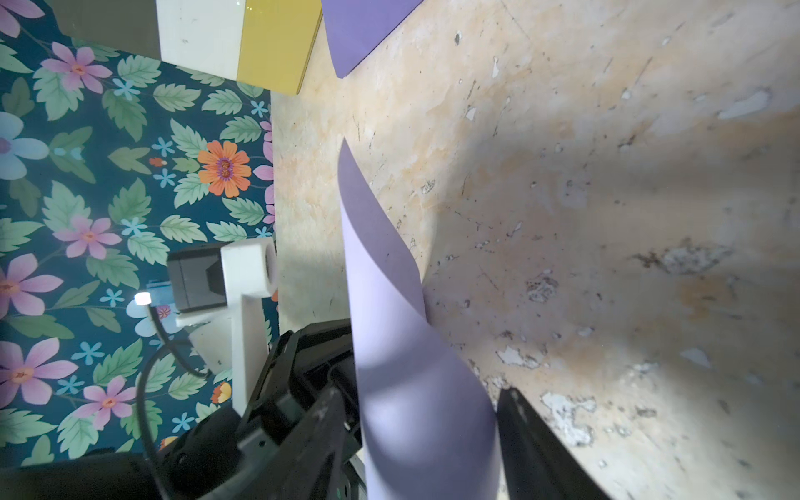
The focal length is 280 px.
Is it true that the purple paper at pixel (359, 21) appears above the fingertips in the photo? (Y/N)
Y

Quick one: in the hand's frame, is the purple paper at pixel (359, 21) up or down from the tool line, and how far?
13.6 cm up

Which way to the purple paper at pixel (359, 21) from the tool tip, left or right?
left

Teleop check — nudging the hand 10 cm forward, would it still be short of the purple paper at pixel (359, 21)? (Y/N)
Y

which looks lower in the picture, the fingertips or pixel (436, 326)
the fingertips

